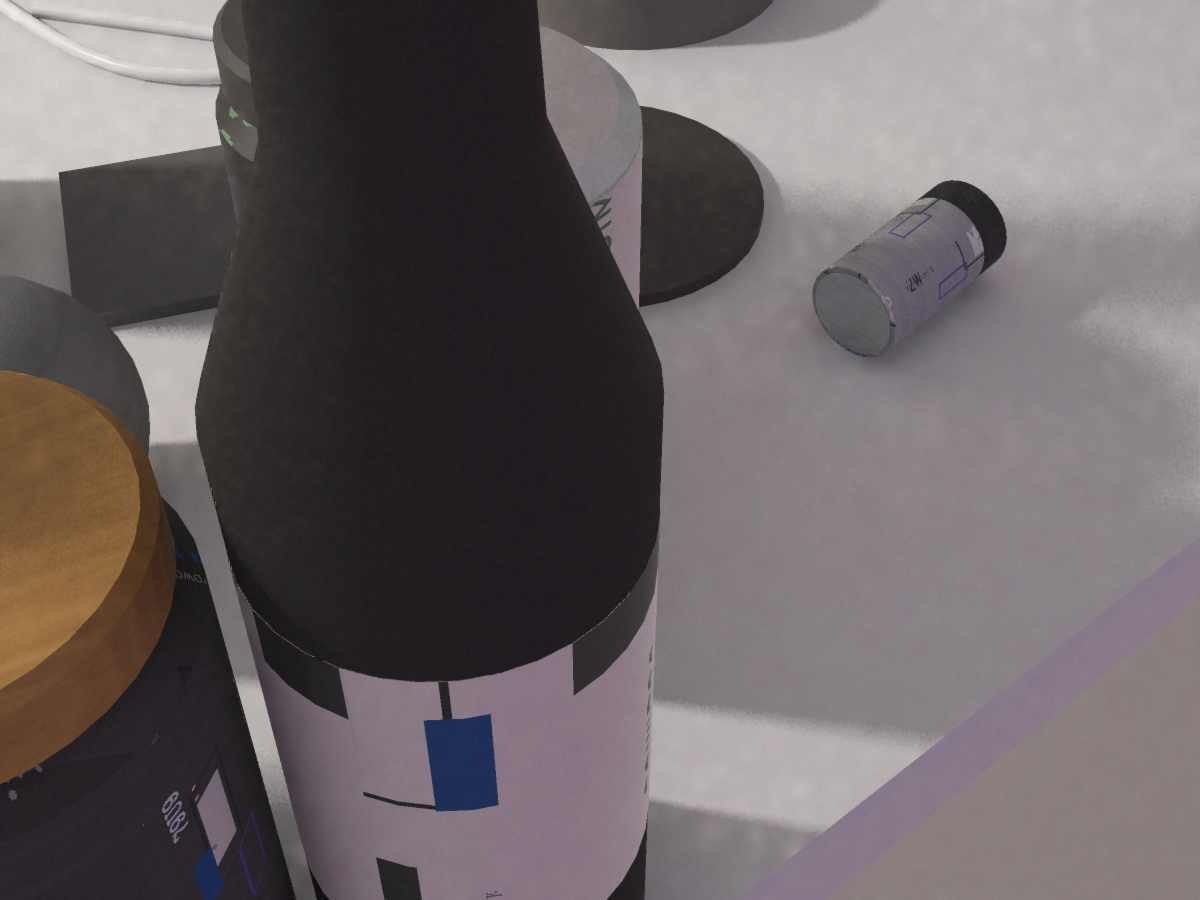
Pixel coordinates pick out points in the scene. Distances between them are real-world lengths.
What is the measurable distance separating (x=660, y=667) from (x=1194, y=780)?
47.90 inches

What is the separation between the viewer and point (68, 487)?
20.3 cm

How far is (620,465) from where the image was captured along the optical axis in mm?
194

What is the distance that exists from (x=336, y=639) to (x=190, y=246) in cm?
26.3

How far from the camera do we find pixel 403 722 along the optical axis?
0.209 m

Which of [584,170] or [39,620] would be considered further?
[584,170]

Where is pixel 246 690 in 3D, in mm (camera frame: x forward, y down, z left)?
(341, 51, 75)

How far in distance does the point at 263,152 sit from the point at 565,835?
11.5cm

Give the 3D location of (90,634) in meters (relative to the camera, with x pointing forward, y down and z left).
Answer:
(0.188, 0.022, 0.060)

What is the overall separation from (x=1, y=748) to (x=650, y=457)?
0.084 m

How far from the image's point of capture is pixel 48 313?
0.333m

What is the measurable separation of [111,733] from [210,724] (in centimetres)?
2.1

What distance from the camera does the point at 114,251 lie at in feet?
1.432

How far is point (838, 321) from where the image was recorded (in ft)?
1.347

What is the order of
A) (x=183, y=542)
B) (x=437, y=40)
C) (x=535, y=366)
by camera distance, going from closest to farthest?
(x=437, y=40) → (x=535, y=366) → (x=183, y=542)

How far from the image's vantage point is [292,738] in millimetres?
229

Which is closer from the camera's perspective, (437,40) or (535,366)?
(437,40)

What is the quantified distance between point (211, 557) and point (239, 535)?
0.175 metres

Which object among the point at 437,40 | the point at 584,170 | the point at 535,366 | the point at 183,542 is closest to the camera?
the point at 437,40

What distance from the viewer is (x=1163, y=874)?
1357 millimetres

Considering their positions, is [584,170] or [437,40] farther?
[584,170]

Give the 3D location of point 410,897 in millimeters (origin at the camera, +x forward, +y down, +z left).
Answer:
(244, 68, 29)

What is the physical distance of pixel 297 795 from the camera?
24.5cm
